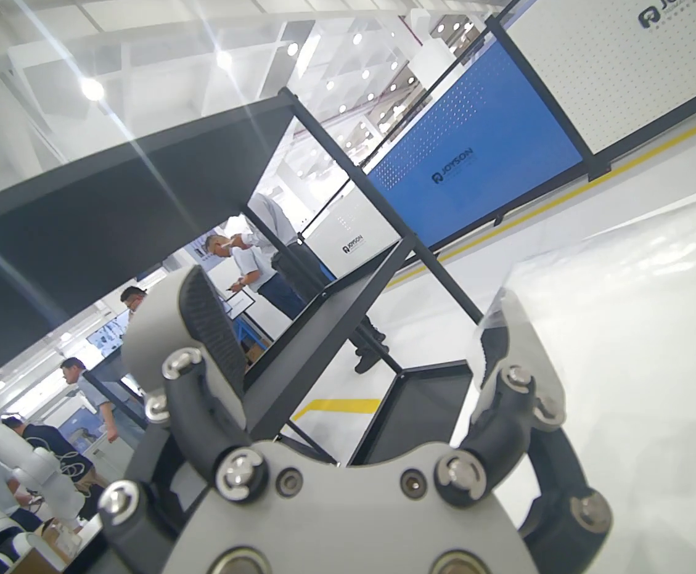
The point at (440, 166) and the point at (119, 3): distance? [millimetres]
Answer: Approx. 3938 mm.
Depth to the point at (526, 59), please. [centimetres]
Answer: Approx. 156.0 cm.
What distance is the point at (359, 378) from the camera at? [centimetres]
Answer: Approx. 193.4 cm.
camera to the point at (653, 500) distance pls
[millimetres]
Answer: Approx. 133 mm.
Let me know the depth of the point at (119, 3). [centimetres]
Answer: Approx. 283.2 cm.
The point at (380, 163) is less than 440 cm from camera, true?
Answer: Yes.
